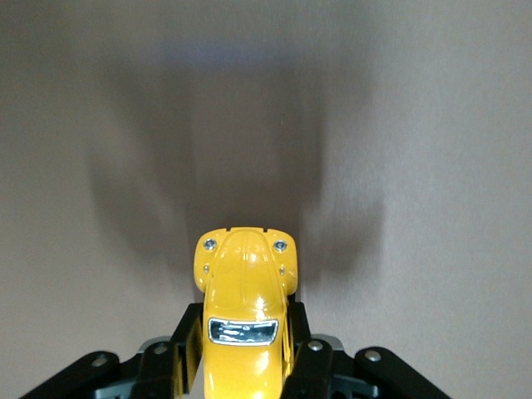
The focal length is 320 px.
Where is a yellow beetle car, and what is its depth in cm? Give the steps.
Location: (244, 265)
Opposite edges: (204, 312), (287, 312)
Span in the image = 287 - 204 = 83 px
Actual span: about 3.3 cm
Depth = focal length * actual span / span in the image = 320 * 3.3 / 83 = 12.7 cm
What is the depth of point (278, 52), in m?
0.133
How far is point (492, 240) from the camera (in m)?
0.143
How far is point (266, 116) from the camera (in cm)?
14.0
